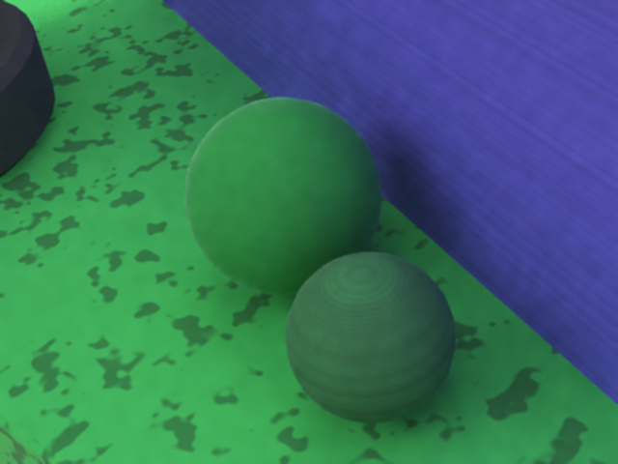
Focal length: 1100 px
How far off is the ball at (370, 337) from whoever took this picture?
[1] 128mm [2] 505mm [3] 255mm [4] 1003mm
3
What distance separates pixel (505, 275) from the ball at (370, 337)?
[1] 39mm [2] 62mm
2
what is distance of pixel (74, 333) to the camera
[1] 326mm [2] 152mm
1
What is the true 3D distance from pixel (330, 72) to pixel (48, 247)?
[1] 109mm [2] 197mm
1
